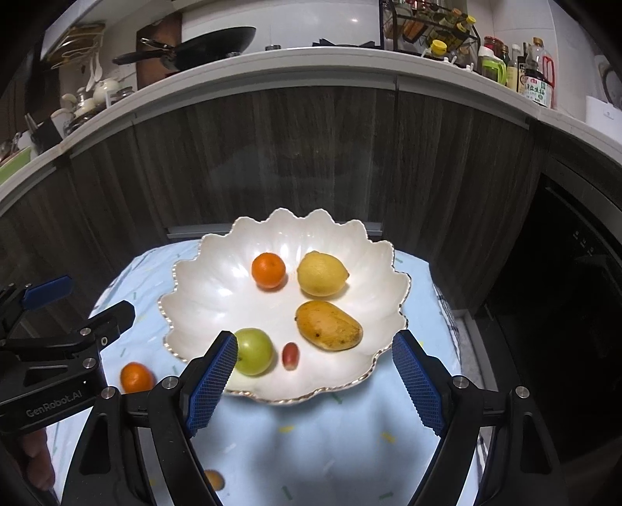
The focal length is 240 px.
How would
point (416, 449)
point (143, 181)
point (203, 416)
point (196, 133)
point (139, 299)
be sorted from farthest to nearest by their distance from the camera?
point (143, 181)
point (196, 133)
point (139, 299)
point (416, 449)
point (203, 416)

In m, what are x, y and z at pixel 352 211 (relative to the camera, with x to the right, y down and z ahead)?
(0.087, -0.127, 0.532)

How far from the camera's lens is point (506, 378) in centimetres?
48.2

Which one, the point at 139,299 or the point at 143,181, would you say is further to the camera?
the point at 143,181

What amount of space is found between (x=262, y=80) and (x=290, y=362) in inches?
18.41

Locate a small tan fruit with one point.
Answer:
[215, 480]

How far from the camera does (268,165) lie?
1.527 ft

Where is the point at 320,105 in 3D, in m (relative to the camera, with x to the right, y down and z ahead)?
(0.012, -0.305, 0.378)

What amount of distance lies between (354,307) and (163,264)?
13.41 inches

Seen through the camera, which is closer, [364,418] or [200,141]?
[364,418]

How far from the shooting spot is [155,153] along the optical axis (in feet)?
1.415

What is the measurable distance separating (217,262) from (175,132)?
13.52 inches

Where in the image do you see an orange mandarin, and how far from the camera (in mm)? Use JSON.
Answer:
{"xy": [268, 269], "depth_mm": 309}

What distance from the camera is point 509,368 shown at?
483mm

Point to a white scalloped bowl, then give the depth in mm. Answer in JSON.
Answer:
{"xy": [218, 288], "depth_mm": 317}

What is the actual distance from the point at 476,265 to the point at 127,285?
0.870 metres

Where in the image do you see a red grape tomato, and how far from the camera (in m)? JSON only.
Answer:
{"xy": [290, 355], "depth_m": 0.238}

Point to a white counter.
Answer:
[272, 58]

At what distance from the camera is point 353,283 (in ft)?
1.046

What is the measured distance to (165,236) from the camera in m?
0.595

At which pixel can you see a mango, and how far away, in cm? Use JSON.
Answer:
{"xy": [329, 325], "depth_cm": 24.2}

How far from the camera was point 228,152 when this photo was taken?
17.48 inches

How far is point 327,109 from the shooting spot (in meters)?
0.382
